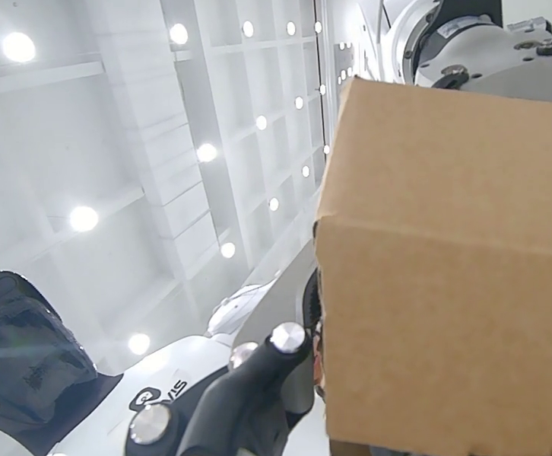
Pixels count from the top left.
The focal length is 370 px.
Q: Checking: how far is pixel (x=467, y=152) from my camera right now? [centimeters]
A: 7.8cm
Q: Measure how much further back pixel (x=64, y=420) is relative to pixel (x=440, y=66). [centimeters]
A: 32.7cm
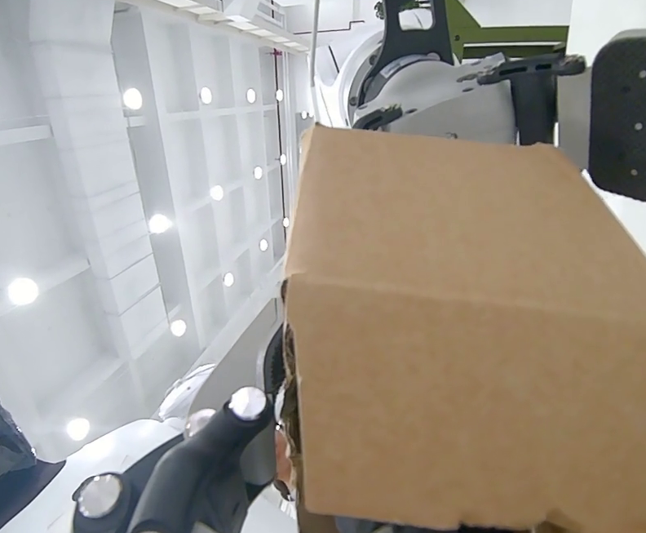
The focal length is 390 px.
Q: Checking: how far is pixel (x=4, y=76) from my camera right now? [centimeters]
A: 345.0cm
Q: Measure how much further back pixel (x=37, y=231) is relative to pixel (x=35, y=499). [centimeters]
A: 351.3cm
